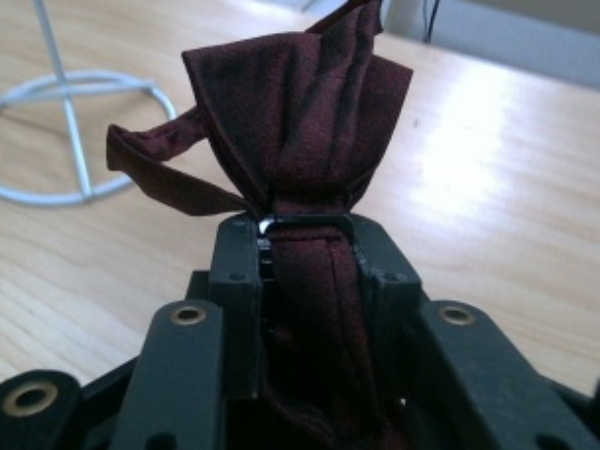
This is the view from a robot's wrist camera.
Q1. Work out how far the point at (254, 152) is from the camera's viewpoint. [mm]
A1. around 100 millimetres

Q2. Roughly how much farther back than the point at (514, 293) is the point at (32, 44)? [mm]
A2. around 97 millimetres

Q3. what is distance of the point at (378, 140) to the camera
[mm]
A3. around 104 millimetres

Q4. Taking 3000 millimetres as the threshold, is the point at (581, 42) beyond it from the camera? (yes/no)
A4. no

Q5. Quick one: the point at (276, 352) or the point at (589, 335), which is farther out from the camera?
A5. the point at (589, 335)

